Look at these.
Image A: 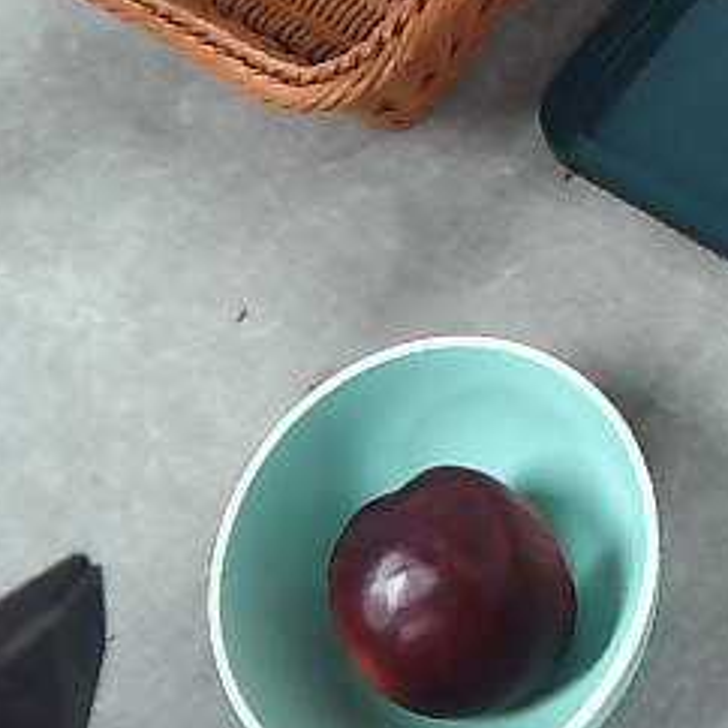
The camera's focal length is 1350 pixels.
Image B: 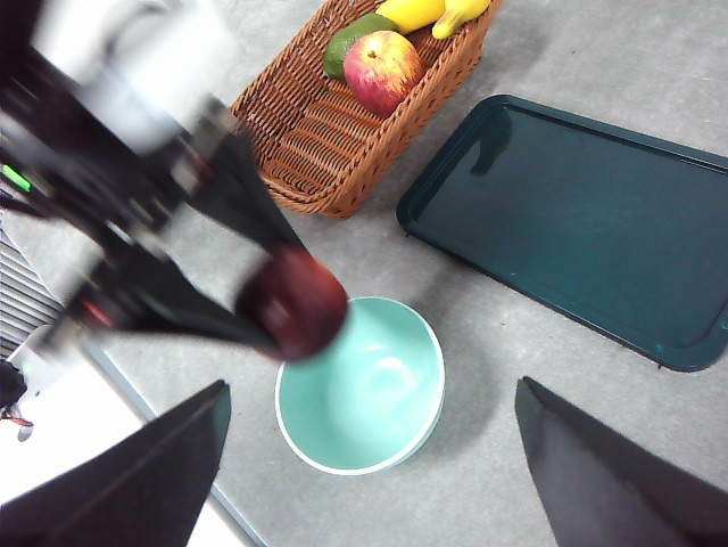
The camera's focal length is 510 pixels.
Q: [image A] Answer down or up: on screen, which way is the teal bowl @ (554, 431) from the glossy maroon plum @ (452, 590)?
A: up
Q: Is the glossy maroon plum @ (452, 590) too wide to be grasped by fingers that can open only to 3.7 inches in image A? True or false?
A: False.
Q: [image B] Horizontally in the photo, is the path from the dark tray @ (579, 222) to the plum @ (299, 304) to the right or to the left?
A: left
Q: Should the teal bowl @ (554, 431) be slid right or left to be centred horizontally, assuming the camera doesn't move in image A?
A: left
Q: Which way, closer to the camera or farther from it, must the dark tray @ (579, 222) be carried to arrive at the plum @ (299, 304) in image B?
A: closer
